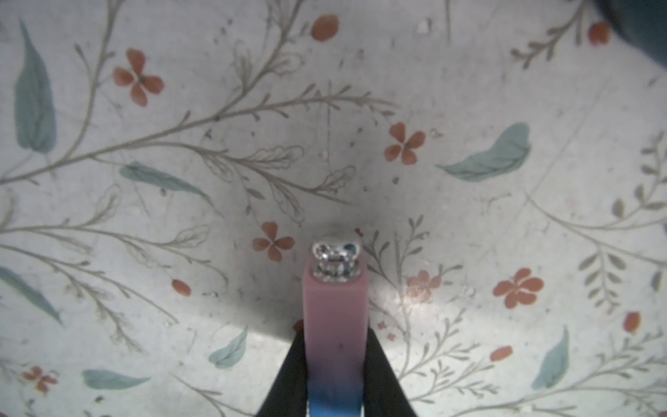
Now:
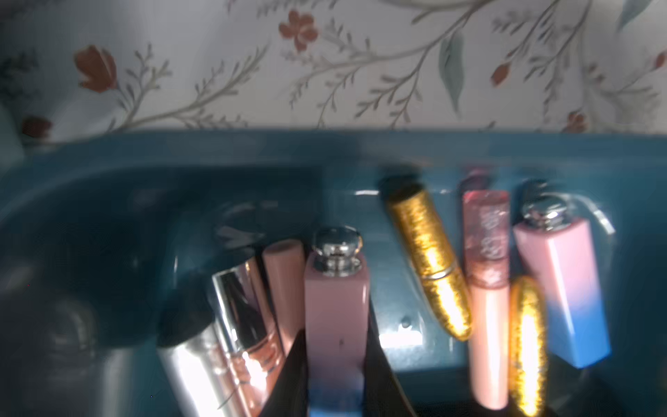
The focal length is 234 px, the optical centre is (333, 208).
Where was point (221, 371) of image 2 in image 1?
out of view
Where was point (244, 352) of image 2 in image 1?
out of view
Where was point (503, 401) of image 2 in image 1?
out of view
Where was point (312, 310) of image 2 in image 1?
moved
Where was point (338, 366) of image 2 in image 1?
moved
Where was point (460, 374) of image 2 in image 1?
out of view
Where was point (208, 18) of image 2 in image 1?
out of view
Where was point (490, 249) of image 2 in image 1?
out of view
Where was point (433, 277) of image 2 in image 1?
out of view
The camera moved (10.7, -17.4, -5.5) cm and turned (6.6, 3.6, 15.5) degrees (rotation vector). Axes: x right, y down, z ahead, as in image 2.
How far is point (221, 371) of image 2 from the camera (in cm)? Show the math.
In image 1: out of view, so can't triangulate
Depth by eye ≈ 9.2 cm
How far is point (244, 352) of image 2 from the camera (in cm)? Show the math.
In image 1: out of view, so can't triangulate
Depth by eye ≈ 9.0 cm
